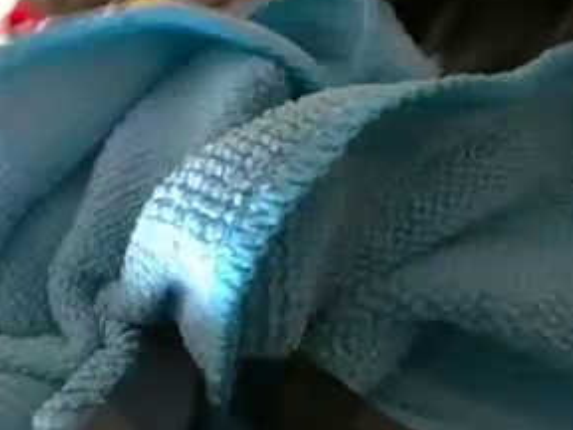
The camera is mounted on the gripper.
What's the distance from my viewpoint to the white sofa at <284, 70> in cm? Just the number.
not found

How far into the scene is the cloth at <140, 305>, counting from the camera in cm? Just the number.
8.6

